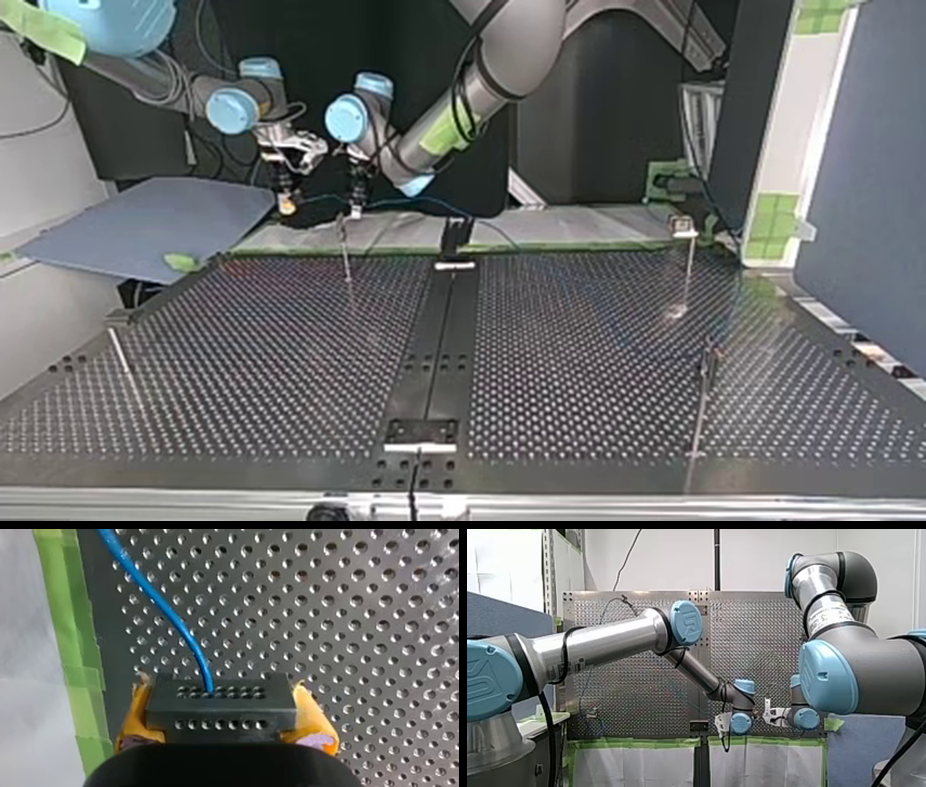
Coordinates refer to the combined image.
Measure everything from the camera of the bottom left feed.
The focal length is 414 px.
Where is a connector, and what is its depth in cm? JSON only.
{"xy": [221, 717], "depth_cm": 11.2}
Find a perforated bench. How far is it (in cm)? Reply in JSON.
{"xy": [367, 605], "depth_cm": 31.1}
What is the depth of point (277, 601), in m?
0.331
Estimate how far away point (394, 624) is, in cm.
31.3
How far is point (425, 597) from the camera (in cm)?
29.8
